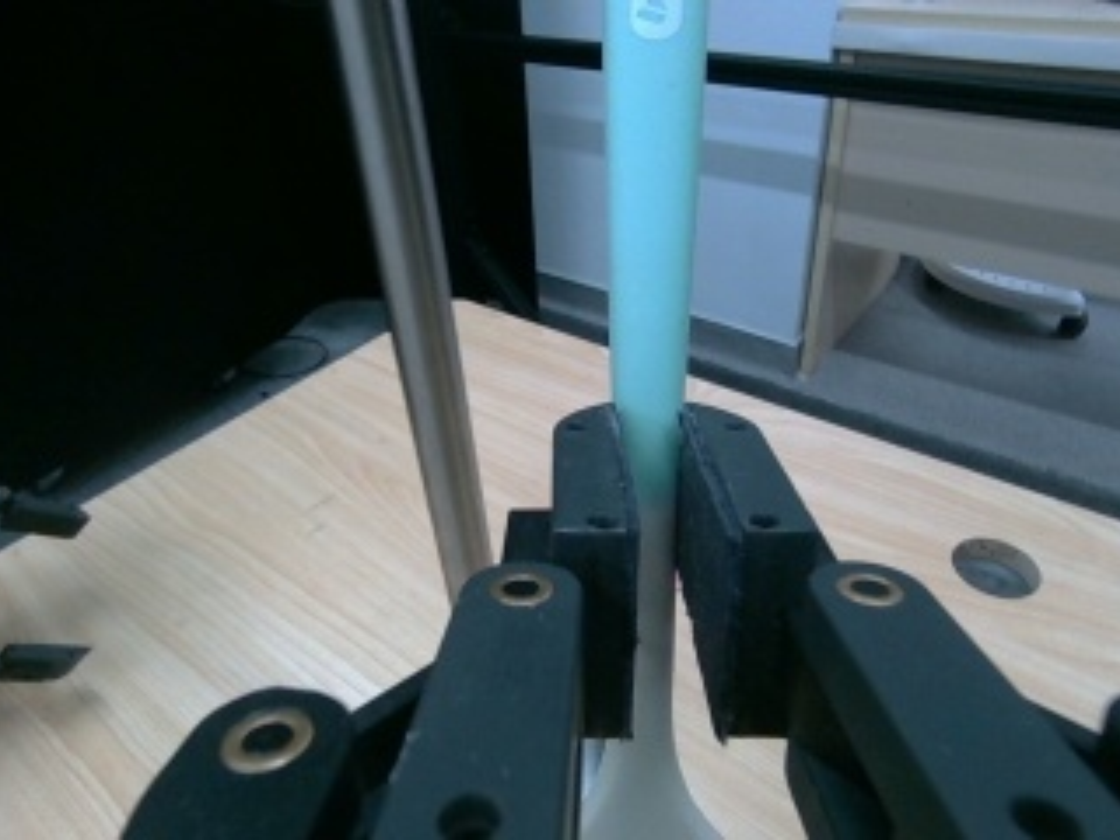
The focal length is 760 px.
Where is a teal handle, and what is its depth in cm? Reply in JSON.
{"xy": [652, 229], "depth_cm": 8.6}
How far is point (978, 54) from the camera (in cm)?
116.4
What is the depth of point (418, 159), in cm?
19.1
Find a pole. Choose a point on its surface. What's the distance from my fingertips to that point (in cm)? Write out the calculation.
Where the fingertips would meet: pixel (643, 463), depth ≈ 11.2 cm
Pole: pixel (407, 281), depth ≈ 20.6 cm
Forward = object depth - fingertip depth = 20.6 - 11.2 = 9.4 cm
Right of the fingertips ≈ -5.6 cm
Down from the fingertips ≈ -4.4 cm
Distance = sqrt(forward^2 + right^2 + down^2) = sqrt(9.4^2 + (-5.6)^2 + (-4.4)^2) = 11.8 cm
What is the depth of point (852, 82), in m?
1.062
